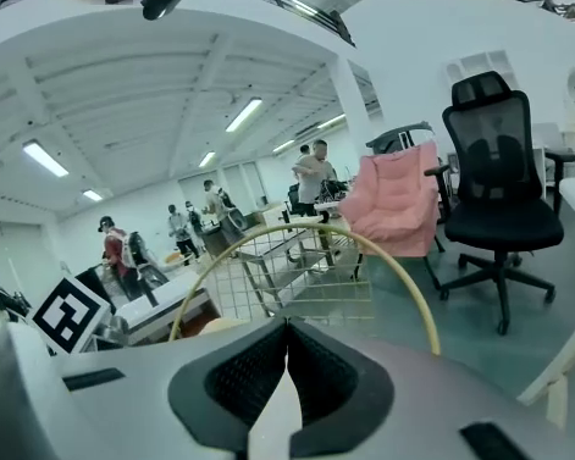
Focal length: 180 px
true distance point column 209, row 131 to point column 285, row 123 (m) = 2.1
true distance point column 276, row 228 to point column 199, row 73 (m) = 2.7
true distance point column 235, row 57 to point column 282, row 79 (m) = 1.2
